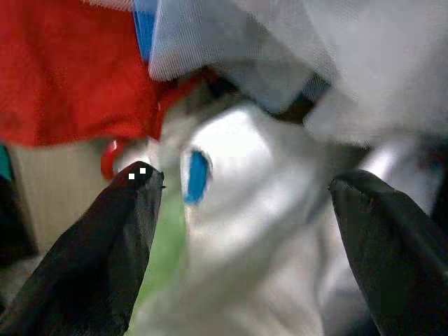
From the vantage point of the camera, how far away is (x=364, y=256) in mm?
81

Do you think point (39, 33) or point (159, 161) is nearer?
point (39, 33)

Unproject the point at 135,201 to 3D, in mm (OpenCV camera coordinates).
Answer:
(-23, 9, 73)

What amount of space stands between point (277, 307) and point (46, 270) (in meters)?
0.093

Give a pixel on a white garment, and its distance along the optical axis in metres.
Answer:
(266,211), 0.186 metres

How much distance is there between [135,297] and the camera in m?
0.080

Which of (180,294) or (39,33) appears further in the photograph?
(180,294)

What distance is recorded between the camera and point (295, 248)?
12.5cm

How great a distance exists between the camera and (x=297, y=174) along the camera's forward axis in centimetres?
18.6

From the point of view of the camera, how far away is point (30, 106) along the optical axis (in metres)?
0.114

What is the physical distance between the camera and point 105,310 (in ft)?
0.203

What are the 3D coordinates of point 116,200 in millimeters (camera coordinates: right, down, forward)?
(-27, 9, 71)

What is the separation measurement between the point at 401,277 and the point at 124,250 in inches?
2.53

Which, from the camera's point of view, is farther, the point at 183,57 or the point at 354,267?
the point at 183,57

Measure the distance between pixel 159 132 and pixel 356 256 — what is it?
0.395 ft

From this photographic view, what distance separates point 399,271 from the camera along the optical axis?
2.57 inches

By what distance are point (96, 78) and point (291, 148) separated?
11.7cm

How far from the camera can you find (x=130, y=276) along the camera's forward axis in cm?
7.2
